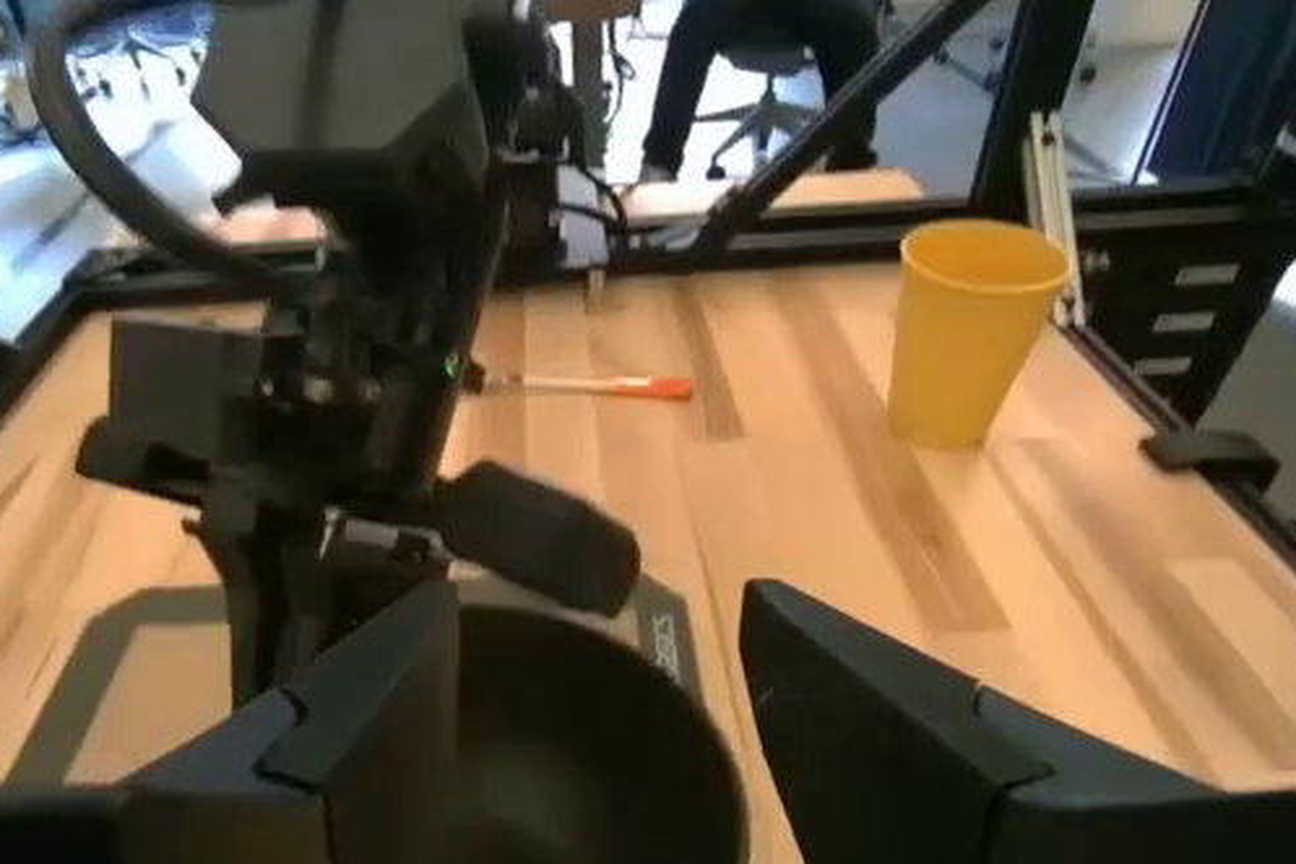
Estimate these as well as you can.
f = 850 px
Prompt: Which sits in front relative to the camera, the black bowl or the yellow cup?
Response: The black bowl

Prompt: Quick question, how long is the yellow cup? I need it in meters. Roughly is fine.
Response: About 0.12 metres

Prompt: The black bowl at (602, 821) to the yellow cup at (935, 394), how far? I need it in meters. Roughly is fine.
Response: About 0.30 metres

